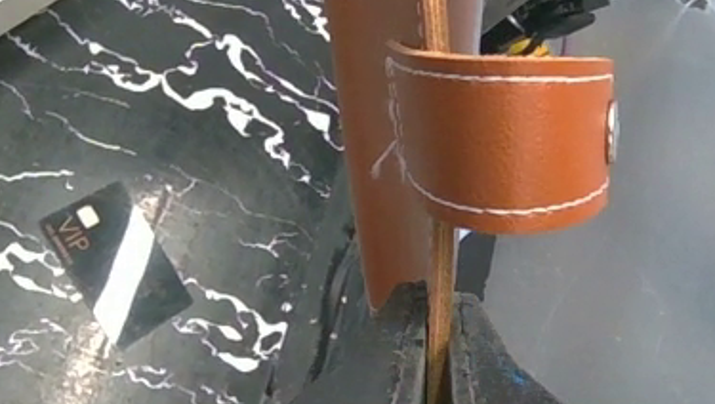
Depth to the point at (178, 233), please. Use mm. 514
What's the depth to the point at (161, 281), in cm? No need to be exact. 50
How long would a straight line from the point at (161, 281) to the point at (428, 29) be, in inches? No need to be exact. 16
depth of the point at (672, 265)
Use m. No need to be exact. 0.78
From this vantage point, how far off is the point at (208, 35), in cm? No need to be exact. 56
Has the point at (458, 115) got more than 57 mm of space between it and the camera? Yes.
